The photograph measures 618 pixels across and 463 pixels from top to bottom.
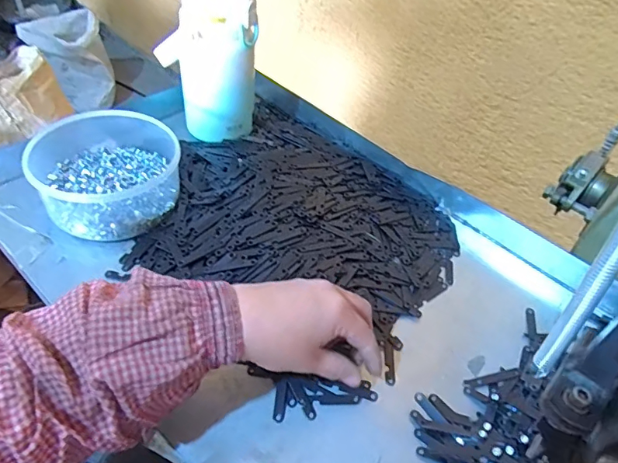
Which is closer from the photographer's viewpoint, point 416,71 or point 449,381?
point 449,381

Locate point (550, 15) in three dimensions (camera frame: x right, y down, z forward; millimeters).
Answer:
(537, -479, 1050)

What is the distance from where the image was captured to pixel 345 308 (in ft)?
1.125

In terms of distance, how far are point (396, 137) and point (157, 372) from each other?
1346mm

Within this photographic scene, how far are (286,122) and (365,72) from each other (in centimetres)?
91.6

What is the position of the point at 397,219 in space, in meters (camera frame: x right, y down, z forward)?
(0.103, -0.014, 0.545)

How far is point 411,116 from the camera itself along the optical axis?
1.453 m

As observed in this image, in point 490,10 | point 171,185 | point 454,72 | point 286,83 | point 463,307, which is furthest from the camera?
point 286,83

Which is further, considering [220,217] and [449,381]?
[220,217]

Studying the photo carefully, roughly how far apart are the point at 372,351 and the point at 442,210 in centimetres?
26.3

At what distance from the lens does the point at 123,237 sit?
49.8 centimetres

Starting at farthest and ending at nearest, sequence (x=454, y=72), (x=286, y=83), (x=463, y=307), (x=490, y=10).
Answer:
(x=286, y=83), (x=454, y=72), (x=490, y=10), (x=463, y=307)

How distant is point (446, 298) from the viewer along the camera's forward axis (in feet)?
1.579

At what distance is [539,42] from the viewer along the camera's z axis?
1.089 meters

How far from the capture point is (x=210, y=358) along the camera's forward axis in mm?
307

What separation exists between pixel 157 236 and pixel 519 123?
3.391 ft

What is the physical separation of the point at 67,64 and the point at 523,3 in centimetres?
182.5

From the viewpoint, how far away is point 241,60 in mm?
561

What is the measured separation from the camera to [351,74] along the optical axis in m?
1.536

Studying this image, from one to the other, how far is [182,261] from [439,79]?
1093 millimetres

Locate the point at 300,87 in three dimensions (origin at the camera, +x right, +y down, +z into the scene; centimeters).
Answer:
(-3.2, -52.9, 174.9)

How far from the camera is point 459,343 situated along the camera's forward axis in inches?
17.54

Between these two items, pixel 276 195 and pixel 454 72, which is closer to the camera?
pixel 276 195
